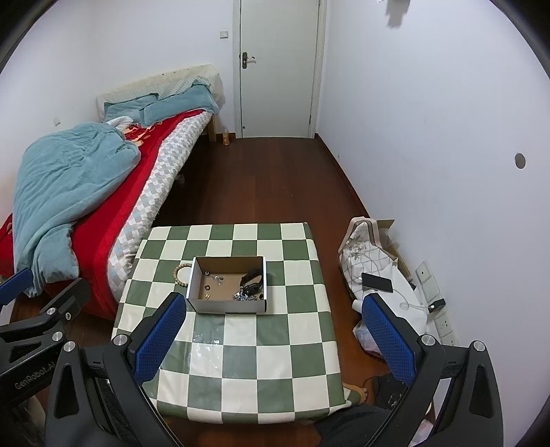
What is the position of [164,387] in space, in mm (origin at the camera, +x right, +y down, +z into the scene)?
(-244, 343, 333)

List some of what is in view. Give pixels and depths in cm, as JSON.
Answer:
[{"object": "phone", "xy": [376, 283], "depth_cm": 81.2}]

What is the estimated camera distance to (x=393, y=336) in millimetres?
73

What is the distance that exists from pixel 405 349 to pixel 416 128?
1.038m

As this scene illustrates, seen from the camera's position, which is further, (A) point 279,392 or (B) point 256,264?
(B) point 256,264

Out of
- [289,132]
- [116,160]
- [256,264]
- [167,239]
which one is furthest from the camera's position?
[289,132]

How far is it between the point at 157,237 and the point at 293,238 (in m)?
0.454

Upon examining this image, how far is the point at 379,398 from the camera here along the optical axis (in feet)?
1.975

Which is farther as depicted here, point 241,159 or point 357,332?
point 241,159

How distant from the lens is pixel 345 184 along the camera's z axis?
1637mm

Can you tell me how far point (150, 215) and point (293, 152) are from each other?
166.0 cm

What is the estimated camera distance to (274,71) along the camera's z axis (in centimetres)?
172.0

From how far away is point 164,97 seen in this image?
1648 mm

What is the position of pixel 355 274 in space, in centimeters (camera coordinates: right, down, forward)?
(34.9, 17.6, 85.1)

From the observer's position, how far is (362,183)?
53.88 inches

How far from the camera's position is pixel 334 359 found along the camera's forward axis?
0.407 meters

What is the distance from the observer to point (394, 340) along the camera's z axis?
7.1cm

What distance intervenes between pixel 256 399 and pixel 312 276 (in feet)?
1.144
